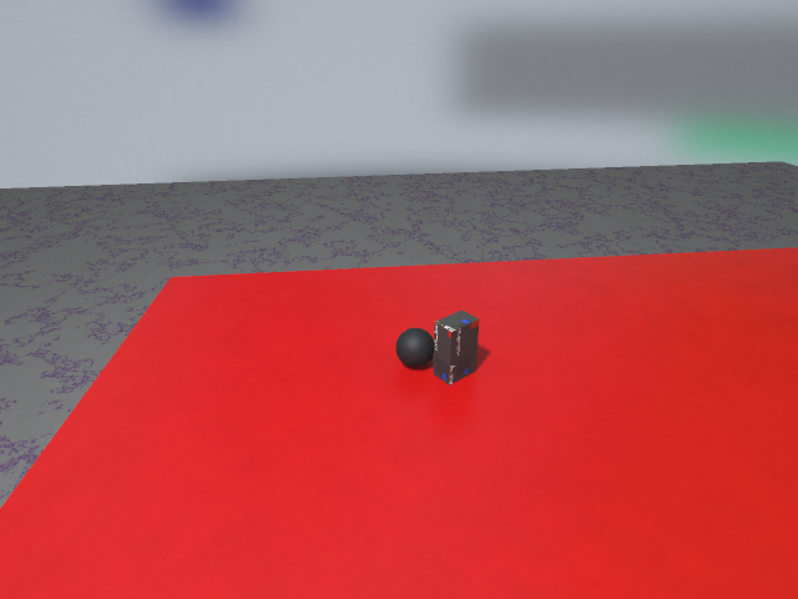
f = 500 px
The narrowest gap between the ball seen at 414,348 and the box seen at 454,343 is 0.7 centimeters.
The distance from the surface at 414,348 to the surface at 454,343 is 6.1 centimeters.
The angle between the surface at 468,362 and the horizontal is 90°.
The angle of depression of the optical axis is 28°.
